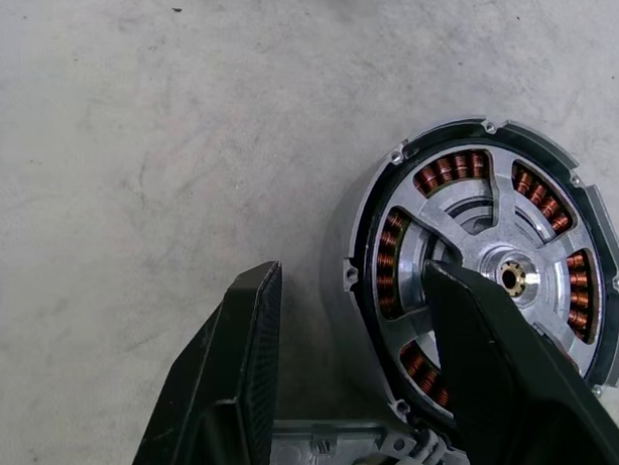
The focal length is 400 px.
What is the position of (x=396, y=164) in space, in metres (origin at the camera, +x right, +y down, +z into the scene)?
(0.025, -0.019, 0.113)

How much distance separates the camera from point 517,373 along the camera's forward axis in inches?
2.36

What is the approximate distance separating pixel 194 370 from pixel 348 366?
5.9 cm

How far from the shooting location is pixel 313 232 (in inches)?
4.88

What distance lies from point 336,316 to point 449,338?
35 mm

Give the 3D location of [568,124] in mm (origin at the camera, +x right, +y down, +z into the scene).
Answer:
(117, -49, 179)

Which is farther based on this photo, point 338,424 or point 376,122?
point 376,122

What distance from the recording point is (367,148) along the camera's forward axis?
0.453 feet

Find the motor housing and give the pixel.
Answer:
(490, 274)

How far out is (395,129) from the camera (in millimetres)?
145

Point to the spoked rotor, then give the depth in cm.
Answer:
[493,253], 10.7 cm

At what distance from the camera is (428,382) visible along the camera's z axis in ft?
0.32

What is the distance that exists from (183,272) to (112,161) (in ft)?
0.12

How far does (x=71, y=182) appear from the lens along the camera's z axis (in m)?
0.11

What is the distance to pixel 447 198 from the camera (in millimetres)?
110

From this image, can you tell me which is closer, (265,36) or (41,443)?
(41,443)

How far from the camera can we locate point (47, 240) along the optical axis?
102mm

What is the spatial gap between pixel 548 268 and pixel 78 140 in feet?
0.45
